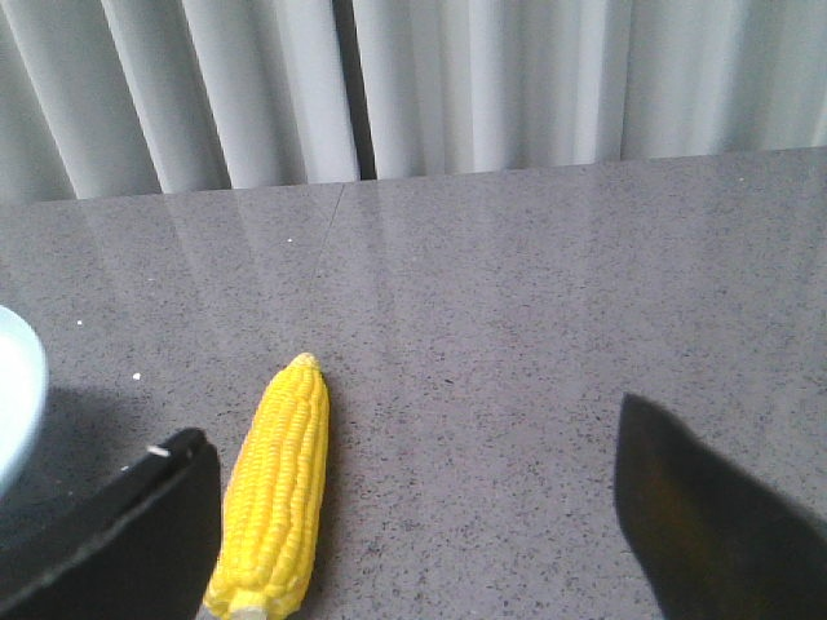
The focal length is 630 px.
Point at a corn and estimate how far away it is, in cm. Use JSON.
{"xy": [260, 580], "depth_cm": 27.8}
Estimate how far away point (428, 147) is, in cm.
75.5
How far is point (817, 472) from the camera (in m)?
0.35
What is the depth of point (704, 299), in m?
0.49
